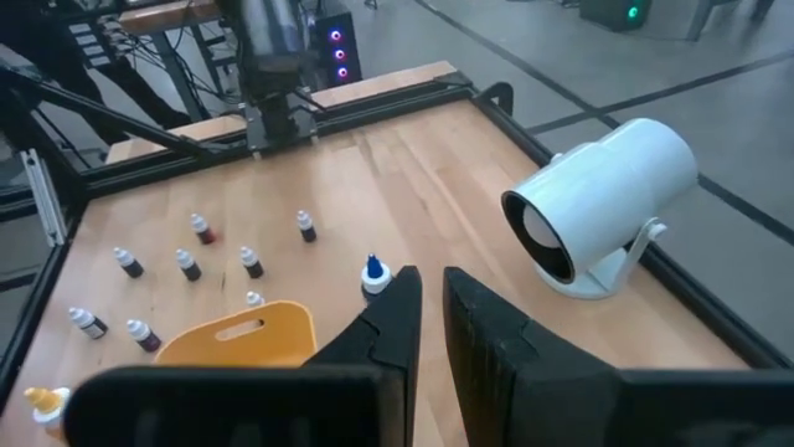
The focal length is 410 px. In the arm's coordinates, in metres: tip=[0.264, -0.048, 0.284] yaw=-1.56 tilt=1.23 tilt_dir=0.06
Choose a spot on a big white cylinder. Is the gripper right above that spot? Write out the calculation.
Big white cylinder: at (579, 206)
Spot straight below the gripper: below the image
Gap right in the image ≈ 0.131 m
Gap up in the image ≈ 0.205 m
Image right, in the arm's axes = (cos(yaw), sin(yaw)) = (cos(-1.56), sin(-1.56)) = (0.011, -1.000)
Image up, in the arm's axes = (-sin(yaw), cos(yaw)) = (1.000, 0.011)
Move = gap right × image right + gap up × image up = 0.131 × (0.011, -1.000) + 0.205 × (1.000, 0.011) = (0.206, -0.129) m
New position = tip + move = (0.264, -0.048) + (0.206, -0.129) = (0.470, -0.177) m
Length of the move = √(0.206² + (-0.129)²) = 0.243 m
Lined up (within 0.02 m)? 0.243 ≥ 0.02, so no
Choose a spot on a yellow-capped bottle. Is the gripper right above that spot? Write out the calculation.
Yellow-capped bottle: at (47, 401)
Spot straight below the gripper: below the image
Gap right in the image ≈ -0.306 m
Gap up in the image ≈ 0.074 m
Image right, in the arm's axes = (cos(yaw), sin(yaw)) = (cos(-1.56), sin(-1.56)) = (0.011, -1.000)
Image up, in the arm's axes = (-sin(yaw), cos(yaw)) = (1.000, 0.011)
Move = gap right × image right + gap up × image up = -0.306 × (0.011, -1.000) + 0.074 × (1.000, 0.011) = (0.071, 0.307) m
New position = tip + move = (0.264, -0.048) + (0.071, 0.307) = (0.335, 0.259) m
Length of the move = √(0.071² + 0.307²) = 0.315 m
Lined up (within 0.02 m)? 0.315 ≥ 0.02, so no
